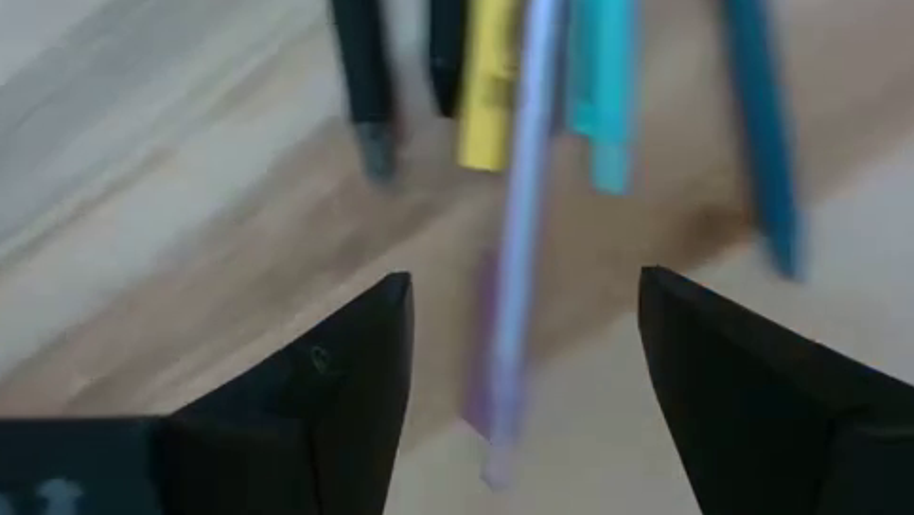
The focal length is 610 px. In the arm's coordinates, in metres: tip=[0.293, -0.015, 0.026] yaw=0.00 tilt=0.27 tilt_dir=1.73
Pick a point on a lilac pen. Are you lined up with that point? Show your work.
Lilac pen: at (515, 167)
Spot straight below the gripper: (515, 259)
Gap right in the image: about 0.000 m
Gap up in the image: about 0.022 m
Image right, in the arm's axes = (cos(yaw), sin(yaw)) = (cos(0.00), sin(0.00)) = (1.000, 0.000)
Image up, in the arm's axes = (-sin(yaw), cos(yaw)) = (0.000, 1.000)
Move = gap right * image right + gap up * image up = 0.000 * (1.000, 0.000) + 0.022 * (0.000, 1.000) = (0.000, 0.022) m
Goal = tip + move = (0.293, -0.015) + (0.000, 0.022) = (0.293, 0.007) m
Distance to move = sqrt(0.000^2 + 0.022^2) = 0.022 m
Lined up (within 0.02 m)? 0.022 >= 0.02, so no
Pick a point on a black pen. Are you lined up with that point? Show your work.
Black pen: at (354, 23)
Spot straight below the gripper: (515, 259)
Gap right in the image: about -0.037 m
Gap up in the image: about 0.054 m
Image right, in the arm's axes = (cos(yaw), sin(yaw)) = (cos(0.00), sin(0.00)) = (1.000, 0.000)
Image up, in the arm's axes = (-sin(yaw), cos(yaw)) = (0.000, 1.000)
Move = gap right * image right + gap up * image up = -0.037 * (1.000, 0.000) + 0.054 * (0.000, 1.000) = (-0.037, 0.054) m
Goal = tip + move = (0.293, -0.015) + (-0.037, 0.054) = (0.256, 0.039) m
Distance to move = sqrt((-0.037)^2 + 0.054^2) = 0.065 m
Lined up (within 0.02 m)? 0.065 >= 0.02, so no
